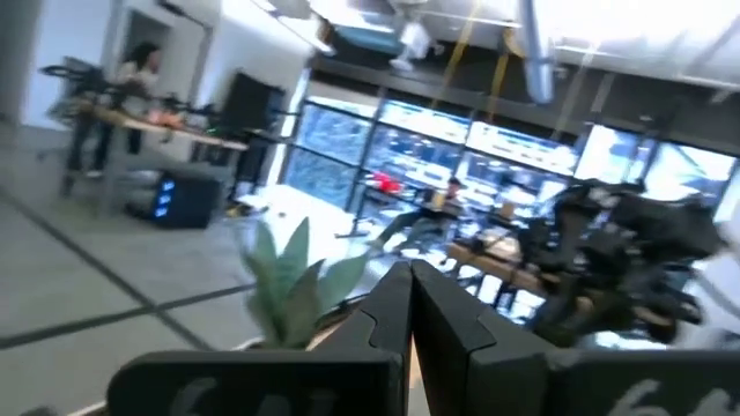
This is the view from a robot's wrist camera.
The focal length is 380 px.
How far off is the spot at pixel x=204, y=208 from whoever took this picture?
around 3.27 meters
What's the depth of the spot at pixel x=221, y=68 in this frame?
around 4.44 meters
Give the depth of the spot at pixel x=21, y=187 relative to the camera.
around 2.87 meters
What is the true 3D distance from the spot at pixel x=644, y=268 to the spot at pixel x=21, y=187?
around 3.90 meters
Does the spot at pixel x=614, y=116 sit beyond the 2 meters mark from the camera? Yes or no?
yes
